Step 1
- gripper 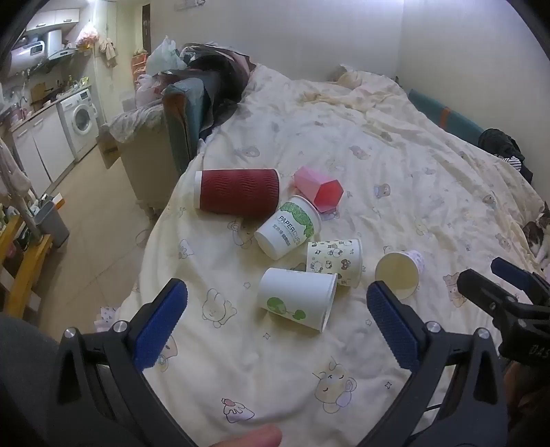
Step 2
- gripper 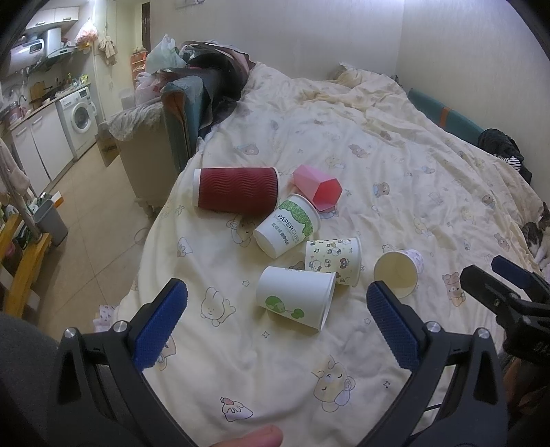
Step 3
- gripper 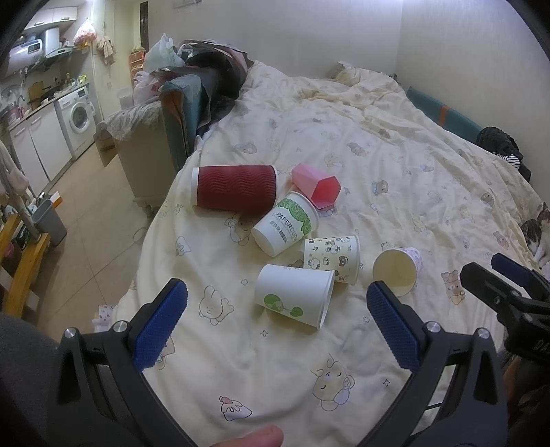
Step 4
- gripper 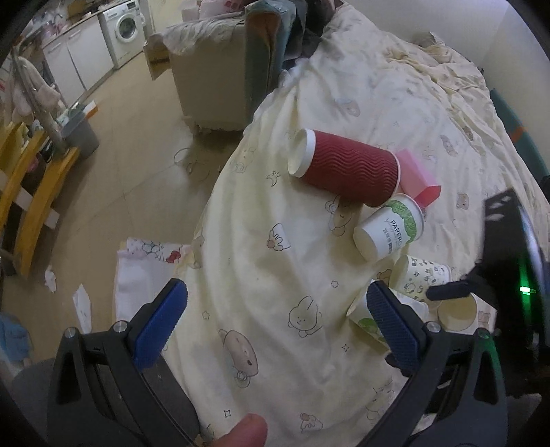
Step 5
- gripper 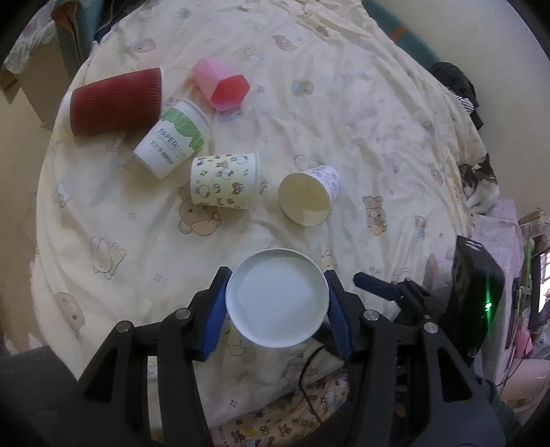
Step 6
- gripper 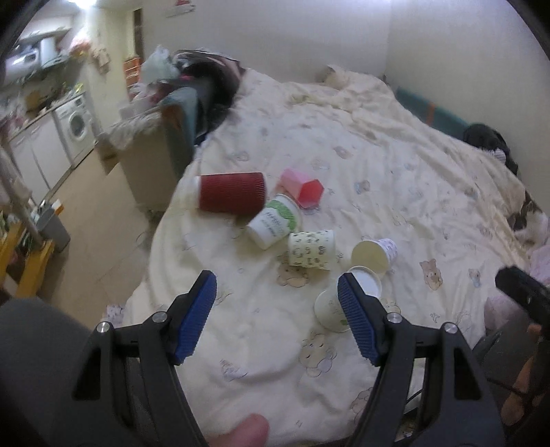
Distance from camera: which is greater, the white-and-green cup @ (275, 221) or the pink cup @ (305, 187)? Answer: The pink cup sits farther back.
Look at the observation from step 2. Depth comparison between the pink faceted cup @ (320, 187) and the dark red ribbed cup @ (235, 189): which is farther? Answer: The pink faceted cup is further away.
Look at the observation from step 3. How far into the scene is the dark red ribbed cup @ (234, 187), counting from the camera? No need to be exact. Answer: Around 0.30 m.
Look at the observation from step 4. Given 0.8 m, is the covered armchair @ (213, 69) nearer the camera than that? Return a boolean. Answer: True
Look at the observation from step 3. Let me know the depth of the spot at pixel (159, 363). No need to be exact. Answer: 0.15 m, roughly.
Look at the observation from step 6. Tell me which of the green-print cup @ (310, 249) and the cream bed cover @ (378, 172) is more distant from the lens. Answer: The farther one is the cream bed cover.
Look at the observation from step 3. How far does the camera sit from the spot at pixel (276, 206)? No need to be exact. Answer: It's 0.31 m away.
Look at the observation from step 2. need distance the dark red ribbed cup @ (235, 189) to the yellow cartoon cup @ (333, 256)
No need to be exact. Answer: approx 0.17 m
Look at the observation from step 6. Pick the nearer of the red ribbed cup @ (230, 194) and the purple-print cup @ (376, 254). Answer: The purple-print cup is the nearer one.
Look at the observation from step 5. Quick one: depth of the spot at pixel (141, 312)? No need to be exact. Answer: That's 0.17 m.
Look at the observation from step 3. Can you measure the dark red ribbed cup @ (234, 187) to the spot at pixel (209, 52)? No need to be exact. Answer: Straight line: 1.08 m.
